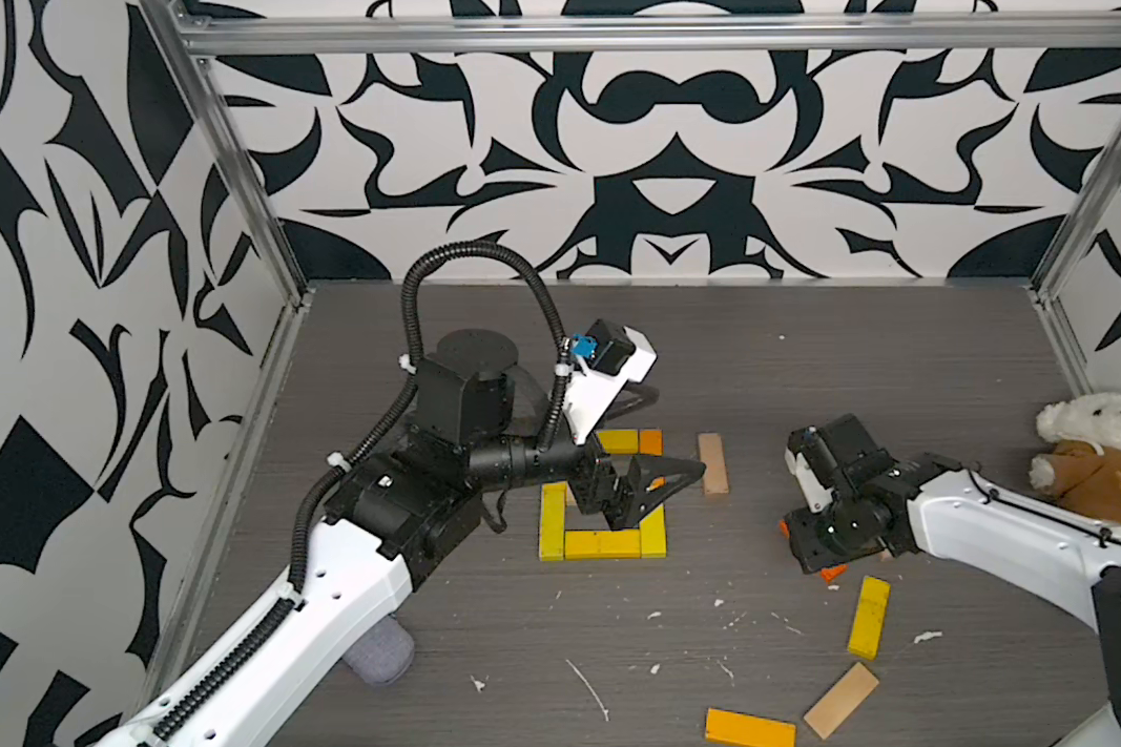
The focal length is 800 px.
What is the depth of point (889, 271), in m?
1.27
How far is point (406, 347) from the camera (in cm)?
53.1
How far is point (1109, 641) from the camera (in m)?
0.48
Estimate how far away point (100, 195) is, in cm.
83.3
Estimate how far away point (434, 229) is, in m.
1.20
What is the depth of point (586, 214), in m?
1.19
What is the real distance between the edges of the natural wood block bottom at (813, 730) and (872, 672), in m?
0.09
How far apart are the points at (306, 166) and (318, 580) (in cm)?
79.4
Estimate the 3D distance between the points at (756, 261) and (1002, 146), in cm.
37.4
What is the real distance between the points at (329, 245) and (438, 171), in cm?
22.4
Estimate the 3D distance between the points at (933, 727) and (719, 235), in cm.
72.2
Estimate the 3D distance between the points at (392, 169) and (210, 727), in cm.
84.3
